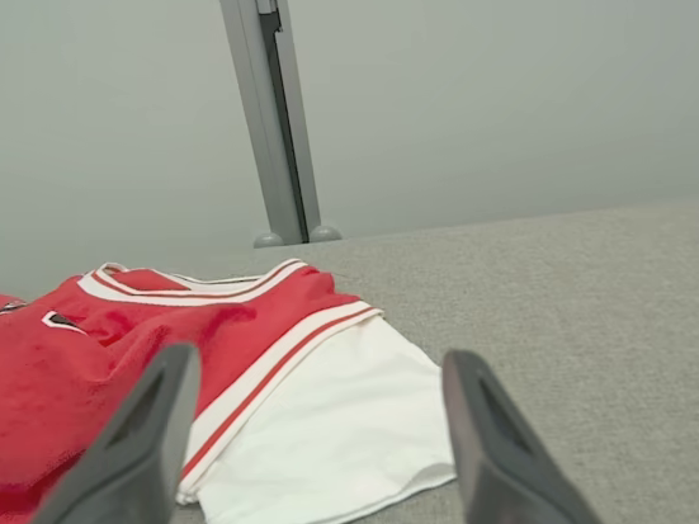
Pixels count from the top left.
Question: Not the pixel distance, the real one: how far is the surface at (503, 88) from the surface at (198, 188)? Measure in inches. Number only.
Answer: 14.1

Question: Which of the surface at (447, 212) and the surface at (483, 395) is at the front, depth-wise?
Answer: surface at (483, 395)

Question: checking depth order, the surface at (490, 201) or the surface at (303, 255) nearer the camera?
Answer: surface at (303, 255)

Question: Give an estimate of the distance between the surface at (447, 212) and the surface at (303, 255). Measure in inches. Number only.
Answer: 13.1

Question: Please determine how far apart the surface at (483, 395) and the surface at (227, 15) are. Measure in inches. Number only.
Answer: 25.3

